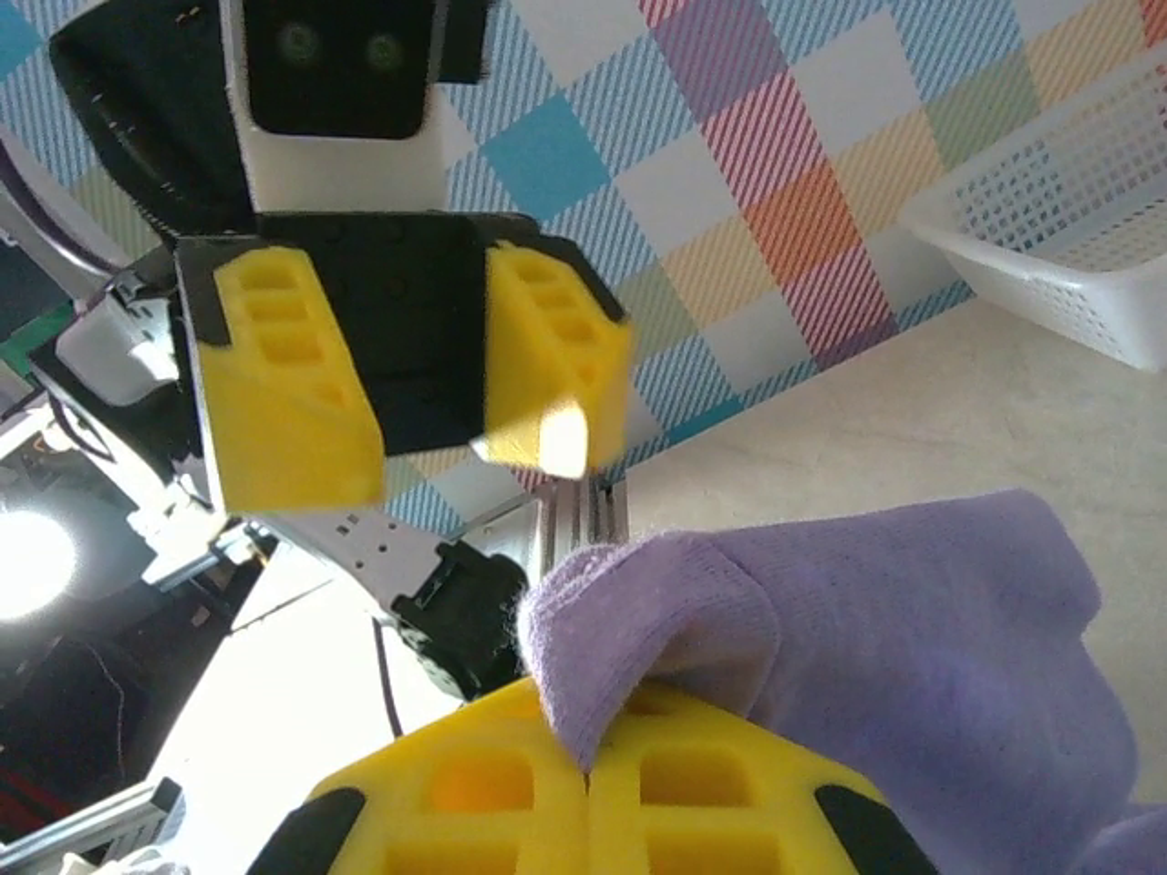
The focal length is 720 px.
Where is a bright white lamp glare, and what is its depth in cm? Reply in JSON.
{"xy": [37, 547], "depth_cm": 104.4}
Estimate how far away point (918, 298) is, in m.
0.70
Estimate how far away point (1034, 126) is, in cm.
58.7
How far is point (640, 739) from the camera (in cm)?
7.2
